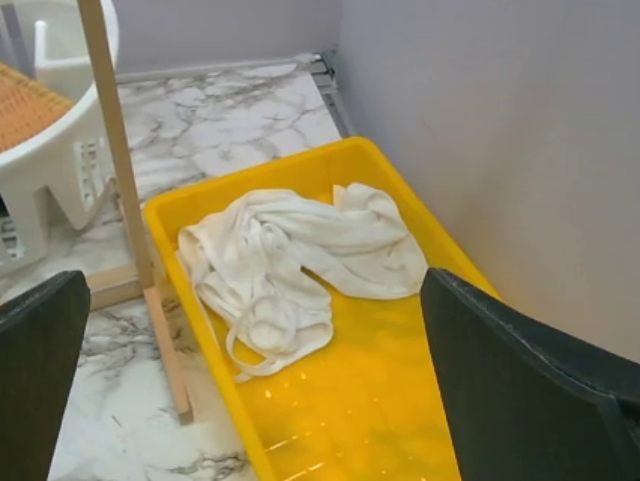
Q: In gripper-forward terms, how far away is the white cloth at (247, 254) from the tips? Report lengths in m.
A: 0.244 metres
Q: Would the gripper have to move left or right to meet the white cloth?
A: Left
